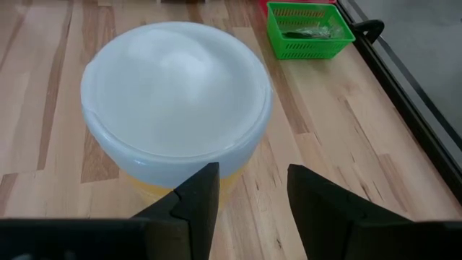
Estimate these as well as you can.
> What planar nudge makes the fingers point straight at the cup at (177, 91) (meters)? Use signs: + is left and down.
[+0.041, -0.031]
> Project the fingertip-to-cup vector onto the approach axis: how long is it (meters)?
0.033
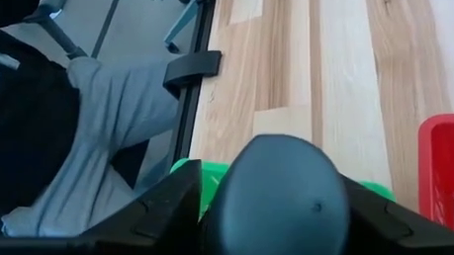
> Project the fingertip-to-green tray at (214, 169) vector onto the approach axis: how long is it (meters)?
0.051
